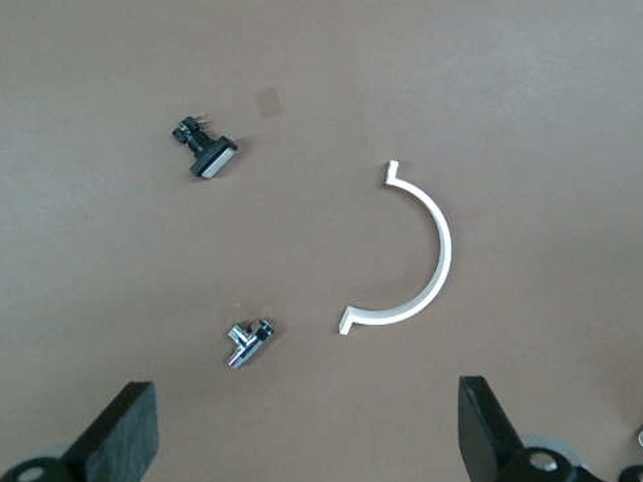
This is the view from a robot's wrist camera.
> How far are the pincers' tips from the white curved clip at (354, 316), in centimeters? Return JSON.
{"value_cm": 40.9}
